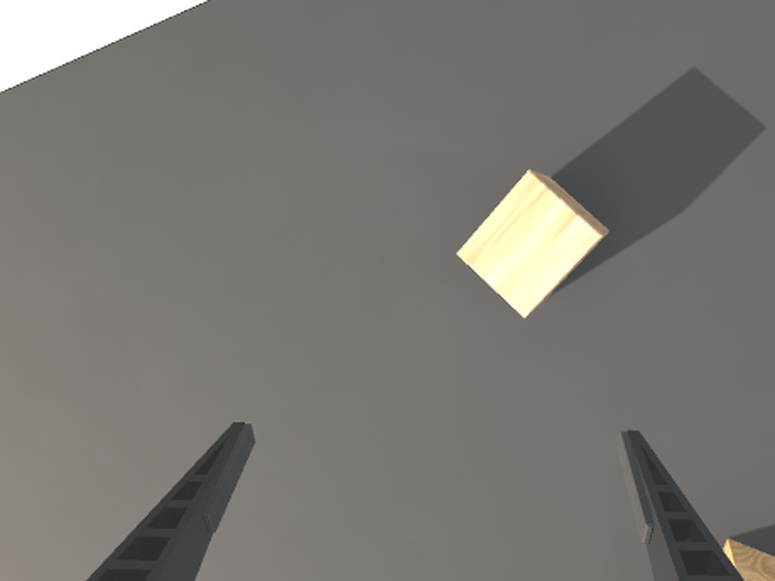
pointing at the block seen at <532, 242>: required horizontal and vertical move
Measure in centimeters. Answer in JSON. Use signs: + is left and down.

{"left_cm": -3.0, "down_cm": -1.3}

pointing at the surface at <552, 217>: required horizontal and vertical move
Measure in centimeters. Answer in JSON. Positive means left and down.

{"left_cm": -3.7, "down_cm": -2.2}

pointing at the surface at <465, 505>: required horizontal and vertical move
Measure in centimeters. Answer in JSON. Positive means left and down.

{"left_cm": -0.6, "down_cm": 13.3}

